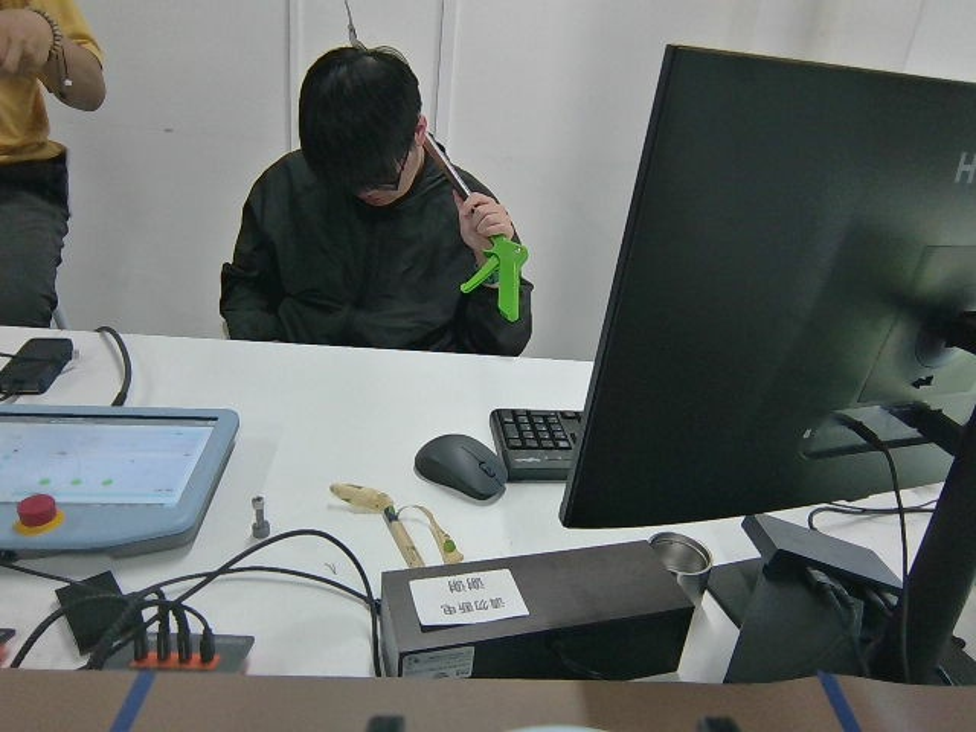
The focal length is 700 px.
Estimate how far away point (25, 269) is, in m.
1.156
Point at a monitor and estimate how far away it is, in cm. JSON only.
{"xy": [798, 258], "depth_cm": 42.7}
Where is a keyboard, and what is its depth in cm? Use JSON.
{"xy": [537, 441], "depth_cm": 82.7}
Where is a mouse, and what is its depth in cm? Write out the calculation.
Location: (455, 461)
Endpoints: (421, 446), (505, 481)
Apparent size = sqrt((505 - 421)^2 + (481 - 446)^2) = 91 px
True size ≈ 10.1 cm
Distance = focal length * true size / apparent size = 700 * 10.1 / 91 = 77.7 cm
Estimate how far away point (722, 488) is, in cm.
51.2
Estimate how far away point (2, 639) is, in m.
0.505
